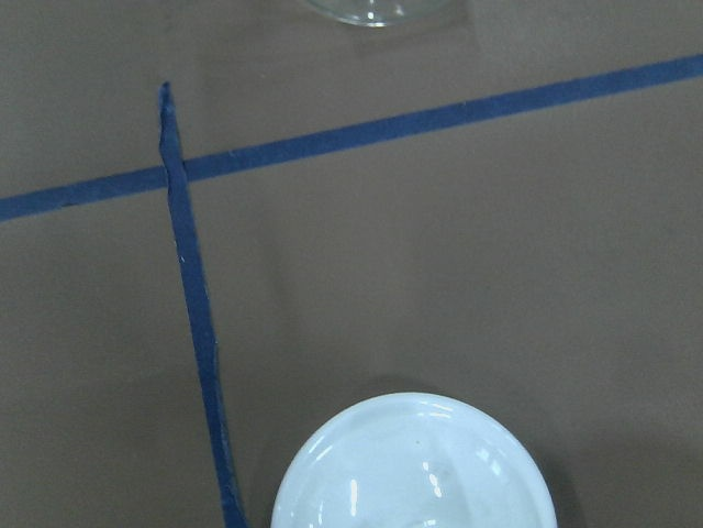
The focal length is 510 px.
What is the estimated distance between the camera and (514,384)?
212mm

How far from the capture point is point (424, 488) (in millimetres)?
196

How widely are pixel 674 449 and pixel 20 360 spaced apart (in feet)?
0.904

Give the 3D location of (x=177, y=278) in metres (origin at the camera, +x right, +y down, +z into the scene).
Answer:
(-0.074, 0.005, 0.217)

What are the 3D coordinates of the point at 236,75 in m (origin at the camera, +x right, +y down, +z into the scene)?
(-0.051, -0.084, 0.226)

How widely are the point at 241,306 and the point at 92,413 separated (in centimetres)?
7.6

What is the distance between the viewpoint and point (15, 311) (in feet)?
0.713

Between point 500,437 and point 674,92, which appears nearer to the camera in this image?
point 500,437

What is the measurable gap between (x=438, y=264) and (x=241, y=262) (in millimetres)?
84

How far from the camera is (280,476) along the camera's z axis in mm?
209

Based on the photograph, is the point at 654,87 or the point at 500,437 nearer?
the point at 500,437

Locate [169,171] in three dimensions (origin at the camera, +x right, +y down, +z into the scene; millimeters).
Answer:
(-79, -41, 222)

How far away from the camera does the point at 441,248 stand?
8.56 inches

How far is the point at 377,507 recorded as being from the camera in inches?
7.67

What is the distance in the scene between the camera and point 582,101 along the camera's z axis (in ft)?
0.730

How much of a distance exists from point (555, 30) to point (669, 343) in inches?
5.66

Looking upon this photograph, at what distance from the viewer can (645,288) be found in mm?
215

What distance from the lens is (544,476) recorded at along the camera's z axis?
0.682ft

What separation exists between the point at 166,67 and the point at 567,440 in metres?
0.234

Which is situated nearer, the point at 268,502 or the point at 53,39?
the point at 268,502

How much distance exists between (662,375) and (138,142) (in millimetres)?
244
